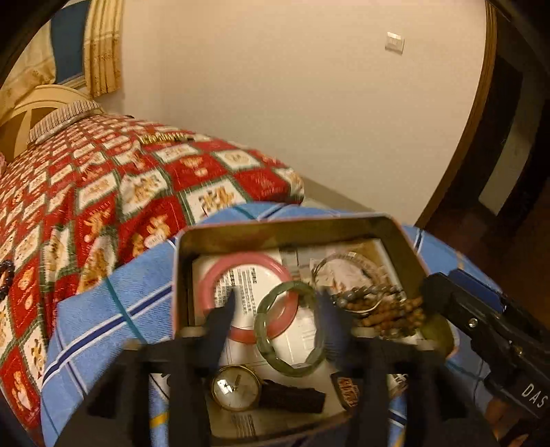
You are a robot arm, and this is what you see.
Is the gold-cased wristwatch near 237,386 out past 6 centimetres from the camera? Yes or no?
yes
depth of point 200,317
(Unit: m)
~0.146 metres
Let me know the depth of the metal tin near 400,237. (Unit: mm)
~182 millimetres
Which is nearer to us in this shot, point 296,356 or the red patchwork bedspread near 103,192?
point 296,356
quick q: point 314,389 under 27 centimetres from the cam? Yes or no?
yes
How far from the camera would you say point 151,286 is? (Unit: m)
~0.154 metres
